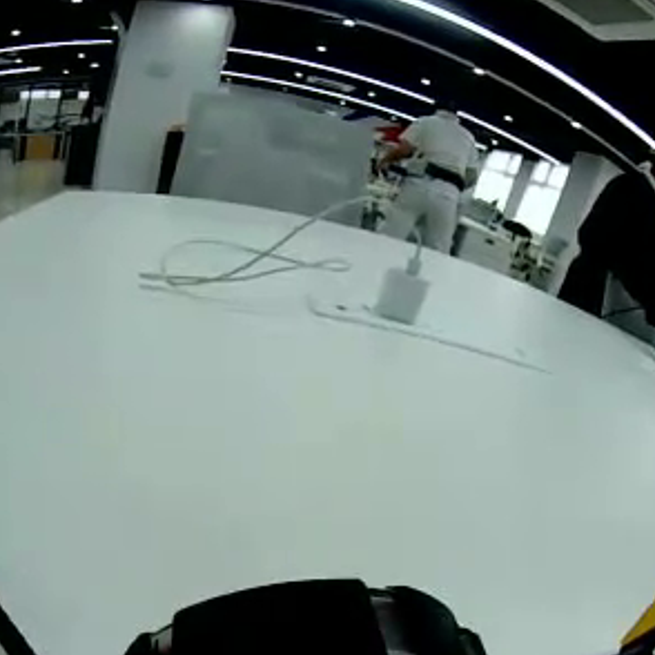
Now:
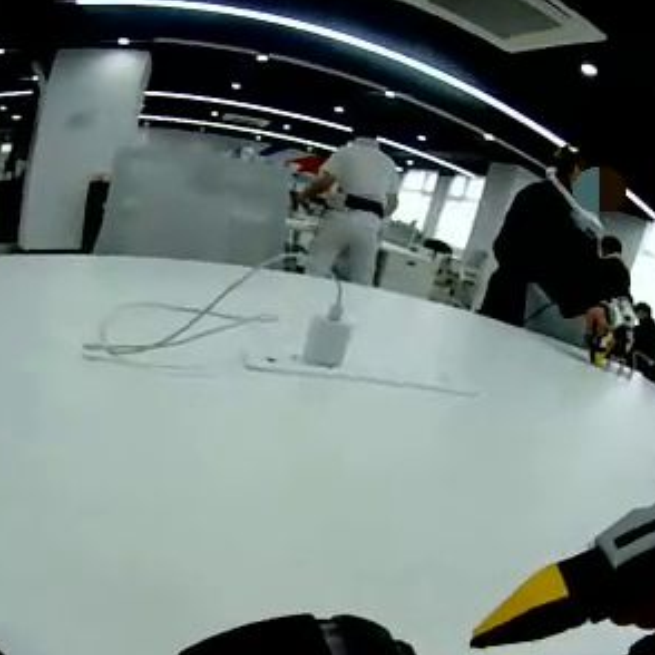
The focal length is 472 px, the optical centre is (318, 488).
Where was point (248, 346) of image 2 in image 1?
[317, 291]
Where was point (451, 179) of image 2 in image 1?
[534, 163]
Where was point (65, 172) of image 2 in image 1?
[143, 120]
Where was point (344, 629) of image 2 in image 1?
[400, 605]
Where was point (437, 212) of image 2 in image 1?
[519, 195]
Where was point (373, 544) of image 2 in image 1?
[433, 512]
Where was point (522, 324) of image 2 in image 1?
[600, 316]
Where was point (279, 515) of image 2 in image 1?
[332, 466]
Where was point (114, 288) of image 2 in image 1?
[182, 226]
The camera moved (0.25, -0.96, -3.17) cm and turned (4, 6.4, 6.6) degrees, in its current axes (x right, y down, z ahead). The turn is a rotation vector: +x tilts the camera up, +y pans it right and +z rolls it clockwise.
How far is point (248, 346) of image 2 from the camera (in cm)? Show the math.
In image 1: (317, 291)
Lens distortion: too large to triangulate
Depth by eye ≈ 52.1 cm
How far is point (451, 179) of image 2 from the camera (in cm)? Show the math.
In image 1: (534, 163)
Lens distortion: too large to triangulate
Depth by eye ≈ 526.9 cm
